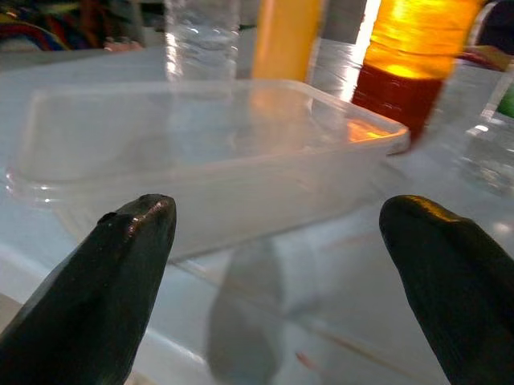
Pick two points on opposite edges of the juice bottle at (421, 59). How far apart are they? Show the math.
Real size ≈ 6.1 cm
Edges: (371, 37), (451, 72)
Size in pixels = √((451 - 371)² + (72 - 37)²) = 87 px
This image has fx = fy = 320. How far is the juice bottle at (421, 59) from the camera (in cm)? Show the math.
Distance = focal length × real size / size in pixels = 320 × 6.1 / 87 = 22.4 cm
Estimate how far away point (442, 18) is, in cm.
20.2
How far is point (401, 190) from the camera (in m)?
0.216
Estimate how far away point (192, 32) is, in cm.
28.6
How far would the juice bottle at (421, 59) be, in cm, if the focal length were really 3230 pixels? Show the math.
Distance = focal length × real size / size in pixels = 3230 × 6.1 / 87 = 226.5 cm
